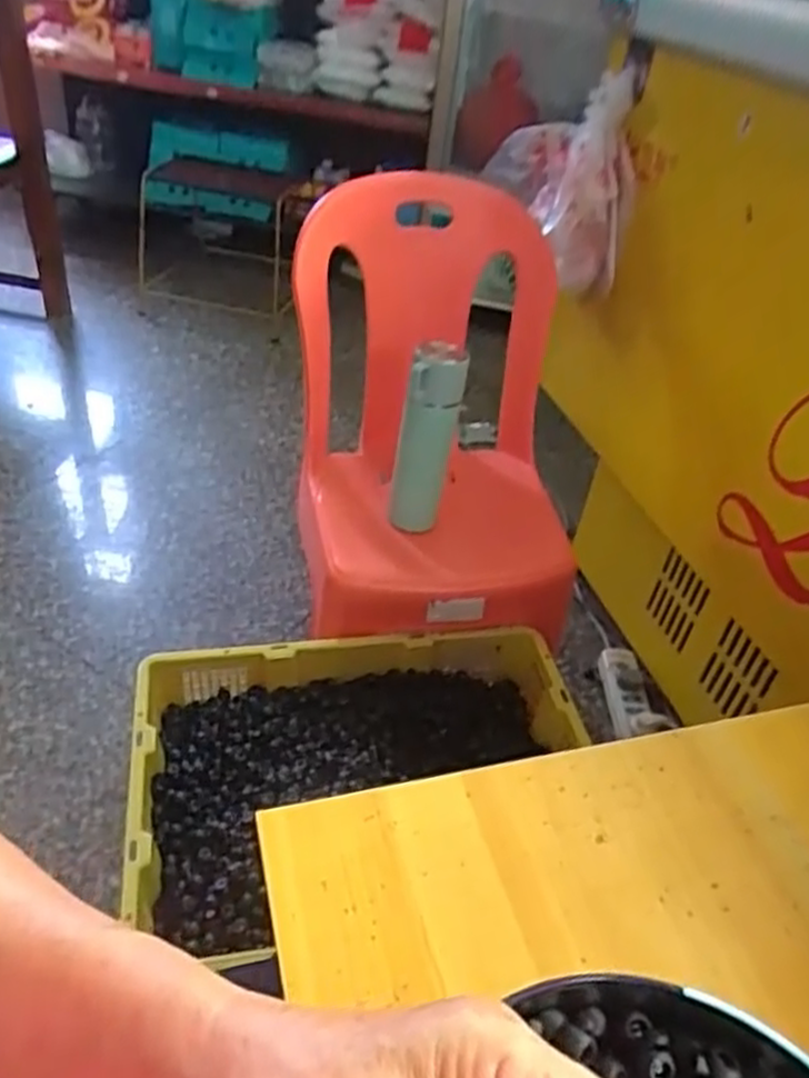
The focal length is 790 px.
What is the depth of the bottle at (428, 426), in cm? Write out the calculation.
Endpoints: (444, 343), (409, 533)
True size ≈ 24.2 cm
Apparent size = √((444 − 409)² + (533 − 343)²) = 193 px
Distance = focal length × true size ÷ apparent size = 790 × 24.2 ÷ 193 = 99.1 cm
